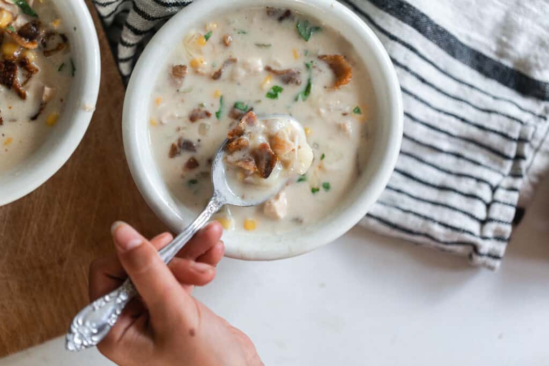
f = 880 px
In this image, the depth of the spot at (524, 207) is roughly 58 cm.
Relative to the camera, the spot at (106, 192) is deeper than the silver spoon at pixel (119, 297) by 10 cm.
Measured from the camera, the spot at (338, 79) is 50 cm away.
Relative to the camera, the spot at (37, 36) sits at a depth of 49 cm.
As the crow flies, the silver spoon at pixel (119, 297) to the spot at (106, 192) is 12 cm.
